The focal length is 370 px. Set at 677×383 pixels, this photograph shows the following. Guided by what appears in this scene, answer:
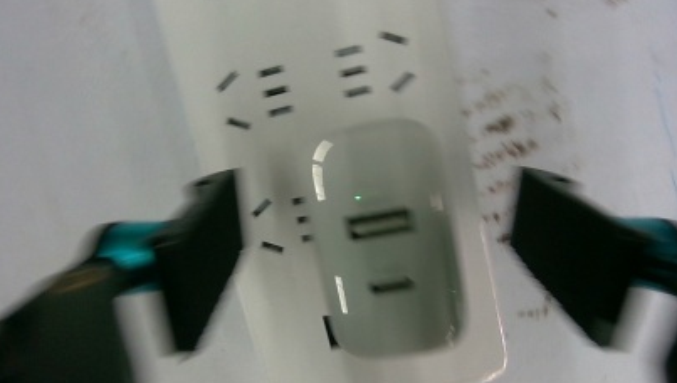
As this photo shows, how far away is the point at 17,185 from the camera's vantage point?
15.4 centimetres

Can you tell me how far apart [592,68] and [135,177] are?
185 mm

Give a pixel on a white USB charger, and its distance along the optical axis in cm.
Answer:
[388,237], 11.9 cm

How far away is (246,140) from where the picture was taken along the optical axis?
4.65 inches

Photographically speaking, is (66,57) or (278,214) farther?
(66,57)

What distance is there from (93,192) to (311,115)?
104mm

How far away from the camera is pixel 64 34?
0.473 ft

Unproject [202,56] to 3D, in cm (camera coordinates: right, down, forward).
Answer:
(-4.3, -4.3, 11.5)

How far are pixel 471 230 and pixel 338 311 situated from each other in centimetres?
5.2

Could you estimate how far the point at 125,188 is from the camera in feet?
0.498

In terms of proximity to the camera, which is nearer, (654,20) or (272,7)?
(272,7)

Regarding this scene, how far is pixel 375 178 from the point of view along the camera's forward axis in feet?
0.386

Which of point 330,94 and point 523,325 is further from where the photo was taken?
point 523,325

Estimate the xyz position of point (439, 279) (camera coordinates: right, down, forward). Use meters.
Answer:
(0.033, 0.029, 0.121)

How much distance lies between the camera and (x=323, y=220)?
12.0 centimetres

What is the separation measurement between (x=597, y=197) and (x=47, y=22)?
0.748 ft

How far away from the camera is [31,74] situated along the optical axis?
0.147m

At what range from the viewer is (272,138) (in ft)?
0.386
